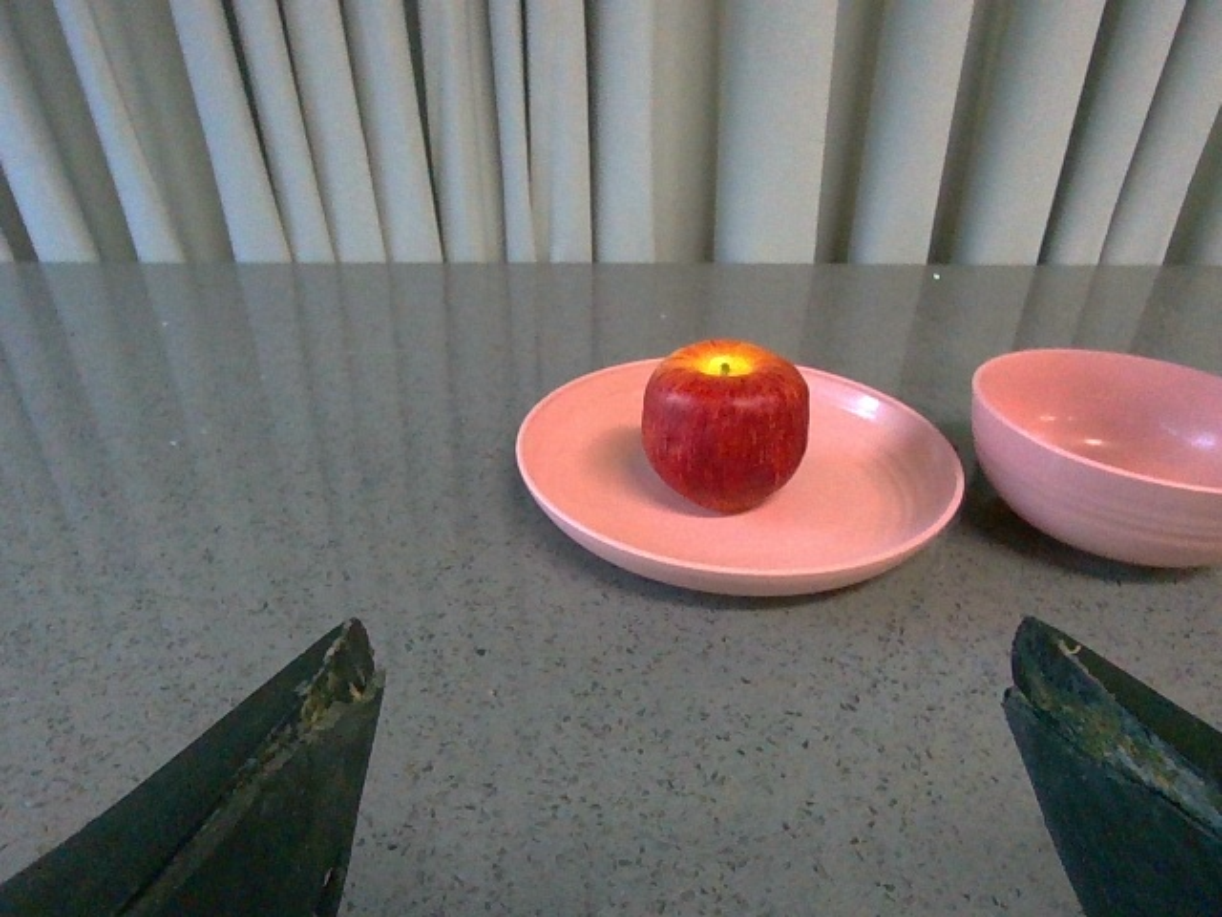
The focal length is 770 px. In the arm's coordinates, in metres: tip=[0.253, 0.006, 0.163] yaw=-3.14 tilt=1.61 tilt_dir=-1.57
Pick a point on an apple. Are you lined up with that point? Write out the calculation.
Apple: at (728, 402)
Going straight down, the gripper lands: below the picture
Gap right in the picture ≈ 0.037 m
Gap up in the picture ≈ 0.195 m
Picture right, in the arm's axes = (cos(yaw), sin(yaw)) = (cos(-3.14), sin(-3.14)) = (-1.000, -0.002)
Picture up, in the arm's axes = (-sin(yaw), cos(yaw)) = (0.002, -1.000)
Move = gap right * picture right + gap up * picture up = 0.037 * (-1.000, -0.002) + 0.195 * (0.002, -1.000) = (-0.037, -0.195) m
Goal = tip + move = (0.253, 0.006) + (-0.037, -0.195) = (0.216, -0.189) m
Distance to move = sqrt((-0.037)^2 + (-0.195)^2) = 0.198 m
Lined up (within 0.02 m)? 0.198 >= 0.02, so no
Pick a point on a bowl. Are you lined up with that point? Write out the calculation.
Bowl: at (1096, 440)
Going straight down, the gripper lands: below the picture
Gap right in the picture ≈ 0.232 m
Gap up in the picture ≈ 0.257 m
Picture right, in the arm's axes = (cos(yaw), sin(yaw)) = (cos(-3.14), sin(-3.14)) = (-1.000, -0.002)
Picture up, in the arm's axes = (-sin(yaw), cos(yaw)) = (0.002, -1.000)
Move = gap right * picture right + gap up * picture up = 0.232 * (-1.000, -0.002) + 0.257 * (0.002, -1.000) = (-0.231, -0.257) m
Goal = tip + move = (0.253, 0.006) + (-0.231, -0.257) = (0.022, -0.251) m
Distance to move = sqrt((-0.231)^2 + (-0.257)^2) = 0.346 m
Lined up (within 0.02 m)? 0.346 >= 0.02, so no
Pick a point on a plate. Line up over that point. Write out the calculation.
Plate: at (875, 488)
Going straight down, the gripper lands: below the picture
Gap right in the picture ≈ 0.114 m
Gap up in the picture ≈ 0.225 m
Picture right, in the arm's axes = (cos(yaw), sin(yaw)) = (cos(-3.14), sin(-3.14)) = (-1.000, -0.002)
Picture up, in the arm's axes = (-sin(yaw), cos(yaw)) = (0.002, -1.000)
Move = gap right * picture right + gap up * picture up = 0.114 * (-1.000, -0.002) + 0.225 * (0.002, -1.000) = (-0.114, -0.225) m
Goal = tip + move = (0.253, 0.006) + (-0.114, -0.225) = (0.139, -0.219) m
Distance to move = sqrt((-0.114)^2 + (-0.225)^2) = 0.252 m
Lined up to begin with (within 0.02 m)? 0.252 >= 0.02, so no
